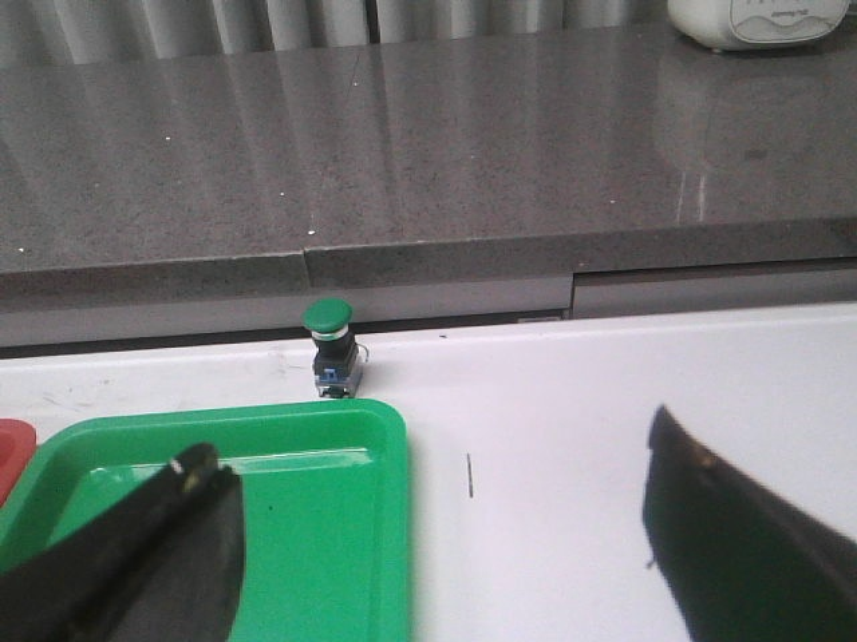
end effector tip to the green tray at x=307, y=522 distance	34 centimeters
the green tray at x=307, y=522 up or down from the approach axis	down
